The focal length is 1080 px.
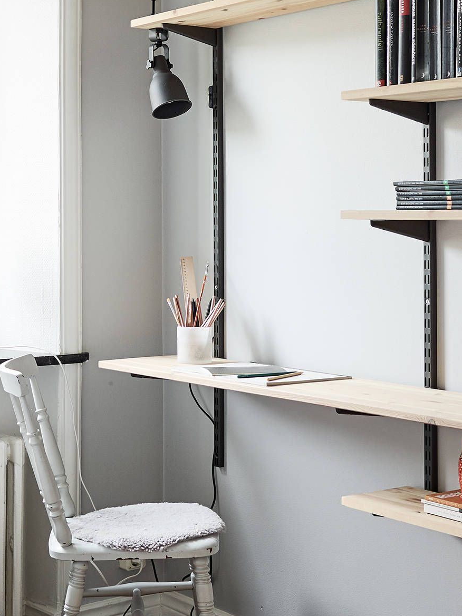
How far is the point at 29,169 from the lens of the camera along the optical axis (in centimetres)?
321

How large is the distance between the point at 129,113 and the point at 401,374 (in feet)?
4.02

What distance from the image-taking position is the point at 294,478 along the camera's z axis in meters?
2.89

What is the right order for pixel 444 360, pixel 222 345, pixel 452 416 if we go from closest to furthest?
pixel 452 416 → pixel 444 360 → pixel 222 345

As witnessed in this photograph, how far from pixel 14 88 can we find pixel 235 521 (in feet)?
4.75

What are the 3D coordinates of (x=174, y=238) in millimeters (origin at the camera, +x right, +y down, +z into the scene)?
(-173, -212, 3279)

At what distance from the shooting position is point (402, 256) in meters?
2.54

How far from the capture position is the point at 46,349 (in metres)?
3.17

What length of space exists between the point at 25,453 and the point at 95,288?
0.52 m

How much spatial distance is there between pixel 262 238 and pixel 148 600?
119cm

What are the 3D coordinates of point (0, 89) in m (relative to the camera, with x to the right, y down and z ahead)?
(-0.72, -0.68, 3.30)

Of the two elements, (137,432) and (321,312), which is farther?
(137,432)

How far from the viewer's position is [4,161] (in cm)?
329

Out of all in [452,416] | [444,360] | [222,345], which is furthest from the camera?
[222,345]

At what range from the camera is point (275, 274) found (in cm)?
290

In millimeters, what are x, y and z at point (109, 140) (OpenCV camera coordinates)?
(-365, -501, 3199)

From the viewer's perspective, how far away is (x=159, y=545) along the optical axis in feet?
8.28

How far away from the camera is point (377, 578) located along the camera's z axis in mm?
2663

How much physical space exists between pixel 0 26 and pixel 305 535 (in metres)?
1.78

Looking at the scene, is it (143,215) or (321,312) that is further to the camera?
(143,215)

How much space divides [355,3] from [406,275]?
0.68 metres

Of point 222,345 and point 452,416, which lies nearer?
point 452,416

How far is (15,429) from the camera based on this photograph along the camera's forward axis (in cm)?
318
